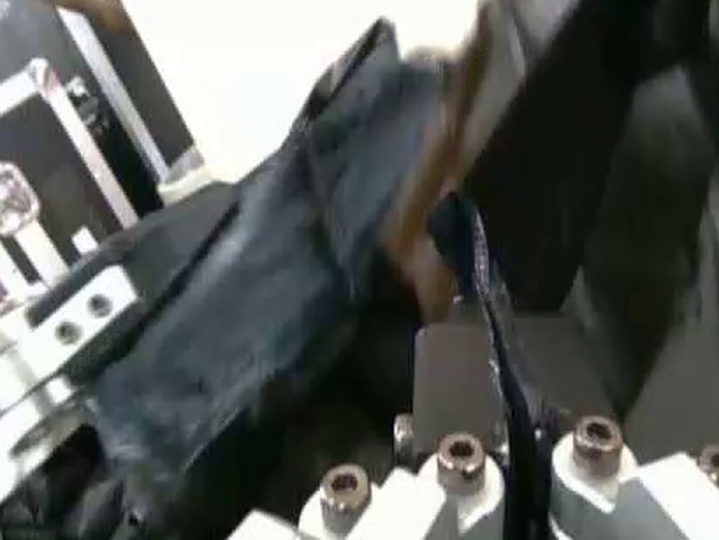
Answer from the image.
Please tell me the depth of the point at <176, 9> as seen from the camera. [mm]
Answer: 700 mm
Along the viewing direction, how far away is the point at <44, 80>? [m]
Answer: 1.085 m
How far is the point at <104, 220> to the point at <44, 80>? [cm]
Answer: 20.4 cm
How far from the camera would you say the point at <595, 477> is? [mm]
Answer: 79 mm
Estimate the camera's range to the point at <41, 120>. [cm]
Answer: 107.0 cm
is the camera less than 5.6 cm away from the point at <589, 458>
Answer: no
